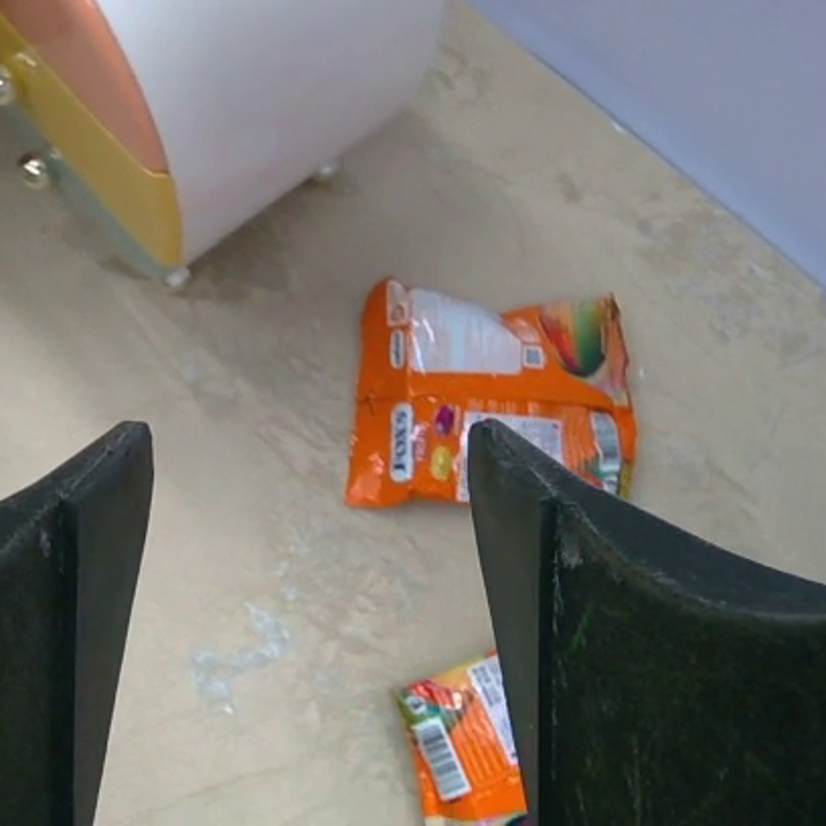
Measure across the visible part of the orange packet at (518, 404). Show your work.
True span ≈ 16.4 cm
Endpoints: (355, 391), (634, 414)
Apparent span = √((634 − 355)² + (414 − 391)²) = 280 px
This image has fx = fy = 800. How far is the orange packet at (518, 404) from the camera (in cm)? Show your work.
Depth = focal length × true span ÷ apparent span = 800 × 16.4 ÷ 280 = 46.9 cm
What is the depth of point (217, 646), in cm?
42.2
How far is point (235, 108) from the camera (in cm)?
32.3
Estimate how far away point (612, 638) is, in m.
0.078
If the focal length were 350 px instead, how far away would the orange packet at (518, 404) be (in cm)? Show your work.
Depth = focal length × true span ÷ apparent span = 350 × 16.4 ÷ 280 = 20.5 cm
